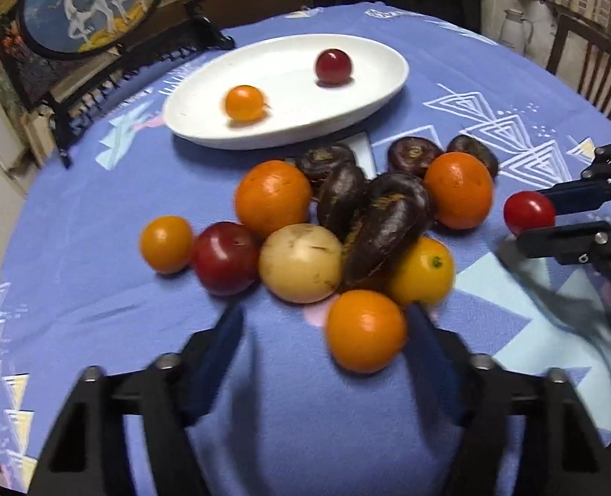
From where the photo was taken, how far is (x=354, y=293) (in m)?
0.116

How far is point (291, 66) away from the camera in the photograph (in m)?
0.305

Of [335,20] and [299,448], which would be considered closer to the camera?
[299,448]

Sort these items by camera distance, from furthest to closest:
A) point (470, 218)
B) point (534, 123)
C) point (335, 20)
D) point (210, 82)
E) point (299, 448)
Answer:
point (335, 20), point (210, 82), point (534, 123), point (470, 218), point (299, 448)

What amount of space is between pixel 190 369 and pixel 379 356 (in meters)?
0.070

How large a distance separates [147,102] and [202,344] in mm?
441

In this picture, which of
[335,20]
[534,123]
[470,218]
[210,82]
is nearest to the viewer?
[470,218]

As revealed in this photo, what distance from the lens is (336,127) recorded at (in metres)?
0.192

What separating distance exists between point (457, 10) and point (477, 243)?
1.704m

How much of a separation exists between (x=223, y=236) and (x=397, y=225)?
8.4cm

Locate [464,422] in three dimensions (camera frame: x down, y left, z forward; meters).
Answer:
(0.049, -0.042, 0.058)

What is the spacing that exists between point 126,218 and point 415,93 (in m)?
0.302

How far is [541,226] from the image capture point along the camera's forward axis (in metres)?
0.105

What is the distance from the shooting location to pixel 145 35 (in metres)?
0.376

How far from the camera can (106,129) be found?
341mm

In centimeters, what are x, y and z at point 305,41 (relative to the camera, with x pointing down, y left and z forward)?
(-27.7, 0.4, 30.7)

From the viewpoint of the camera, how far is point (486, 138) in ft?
0.630

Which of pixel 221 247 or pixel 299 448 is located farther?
pixel 221 247

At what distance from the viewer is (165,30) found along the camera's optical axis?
36.8cm

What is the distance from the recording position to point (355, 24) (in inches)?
15.55

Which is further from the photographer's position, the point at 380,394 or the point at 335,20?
the point at 335,20

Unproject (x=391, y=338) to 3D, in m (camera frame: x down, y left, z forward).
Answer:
(0.036, -0.034, 0.104)

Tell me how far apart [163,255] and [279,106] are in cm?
18.3
